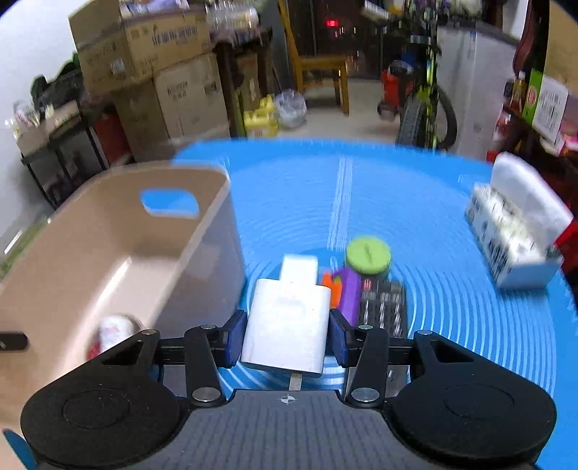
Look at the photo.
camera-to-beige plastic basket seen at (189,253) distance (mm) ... 153
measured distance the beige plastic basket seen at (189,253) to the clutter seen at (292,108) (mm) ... 1720
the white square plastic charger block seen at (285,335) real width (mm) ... 38
